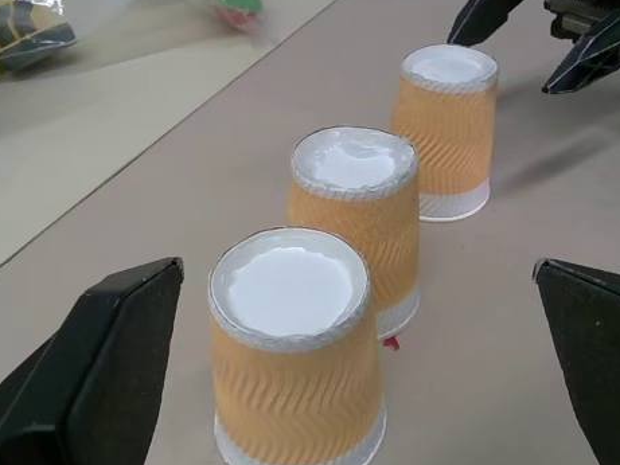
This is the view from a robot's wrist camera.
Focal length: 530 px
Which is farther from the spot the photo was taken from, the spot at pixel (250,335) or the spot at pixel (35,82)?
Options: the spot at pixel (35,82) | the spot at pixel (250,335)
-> the spot at pixel (35,82)
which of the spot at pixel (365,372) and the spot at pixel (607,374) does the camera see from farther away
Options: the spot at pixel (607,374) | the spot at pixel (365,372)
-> the spot at pixel (365,372)
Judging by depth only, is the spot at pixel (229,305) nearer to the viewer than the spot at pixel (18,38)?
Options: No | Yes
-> Yes
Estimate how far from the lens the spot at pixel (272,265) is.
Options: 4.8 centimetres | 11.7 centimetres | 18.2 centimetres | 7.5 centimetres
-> 18.2 centimetres
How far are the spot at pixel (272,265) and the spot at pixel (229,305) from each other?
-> 2.2 centimetres.
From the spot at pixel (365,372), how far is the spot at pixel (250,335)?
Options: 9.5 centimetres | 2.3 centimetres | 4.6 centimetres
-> 4.6 centimetres
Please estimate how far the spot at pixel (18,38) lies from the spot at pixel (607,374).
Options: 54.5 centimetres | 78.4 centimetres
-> 54.5 centimetres
